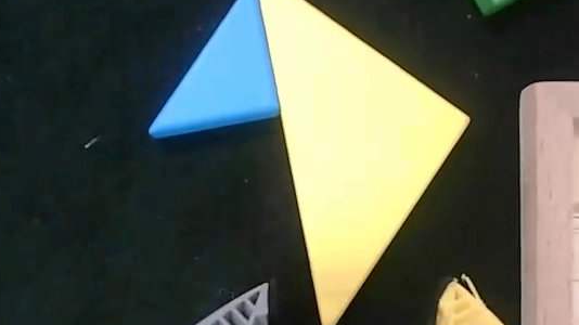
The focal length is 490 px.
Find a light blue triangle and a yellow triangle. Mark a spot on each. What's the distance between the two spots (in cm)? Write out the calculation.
Light blue triangle: pixel (224, 77), depth ≈ 12.9 cm
Yellow triangle: pixel (357, 166), depth ≈ 13.2 cm
Gap in the image plane ≈ 4.2 cm
Depth gap = 13.2 - 12.9 = 0.3 cm
Straight-line distance = √(gap in the image plane² + depth gap²) = √(4.2² + 0.3²) = 4.2 cm
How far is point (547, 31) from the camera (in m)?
0.14
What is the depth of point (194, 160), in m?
0.13
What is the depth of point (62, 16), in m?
0.13
